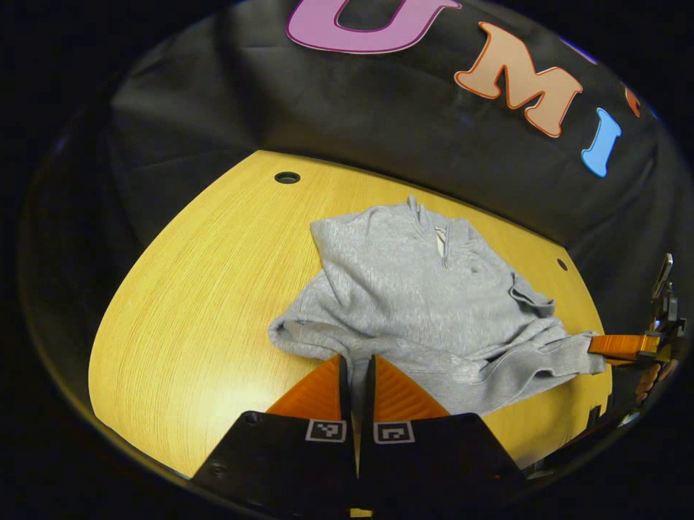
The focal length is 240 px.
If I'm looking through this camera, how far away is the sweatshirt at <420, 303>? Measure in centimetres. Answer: 24.0cm
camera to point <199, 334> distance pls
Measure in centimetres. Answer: 20.8cm
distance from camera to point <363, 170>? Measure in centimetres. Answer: 53.4cm
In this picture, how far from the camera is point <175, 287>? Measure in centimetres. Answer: 23.7cm
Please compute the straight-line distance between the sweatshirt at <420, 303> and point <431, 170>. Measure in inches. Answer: 14.8in
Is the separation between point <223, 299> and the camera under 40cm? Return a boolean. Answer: True
